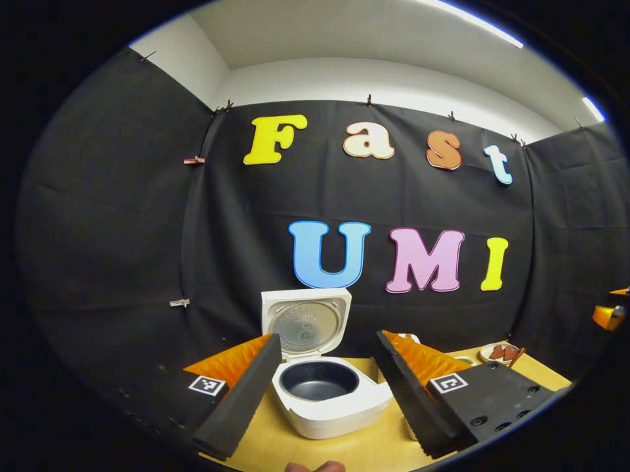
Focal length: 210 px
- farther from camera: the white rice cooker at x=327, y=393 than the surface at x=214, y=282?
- no
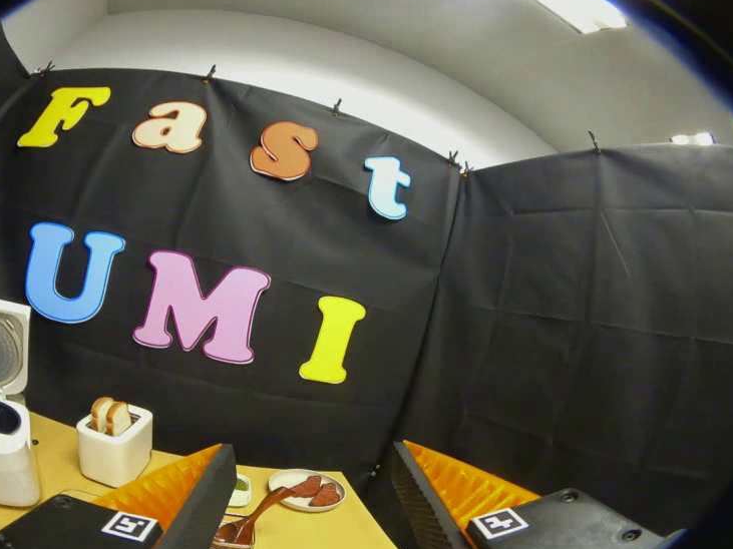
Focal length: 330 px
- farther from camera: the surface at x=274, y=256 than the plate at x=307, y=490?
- yes
